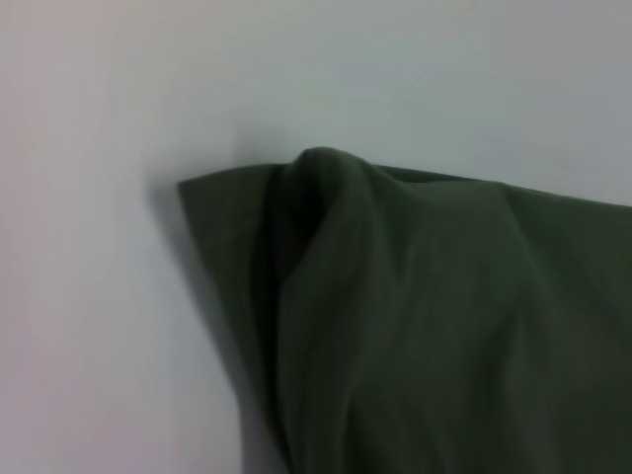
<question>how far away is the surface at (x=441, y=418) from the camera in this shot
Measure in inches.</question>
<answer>roughly 8.7in</answer>
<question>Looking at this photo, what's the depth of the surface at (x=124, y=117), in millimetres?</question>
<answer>roughly 183mm</answer>
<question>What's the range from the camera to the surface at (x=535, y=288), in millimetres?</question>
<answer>roughly 271mm</answer>
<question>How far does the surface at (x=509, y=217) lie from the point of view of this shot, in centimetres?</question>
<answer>roughly 27.5cm</answer>
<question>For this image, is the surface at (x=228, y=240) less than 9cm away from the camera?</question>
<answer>no</answer>
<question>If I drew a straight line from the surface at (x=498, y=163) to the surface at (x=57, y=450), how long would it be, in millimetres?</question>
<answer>roughly 226mm</answer>
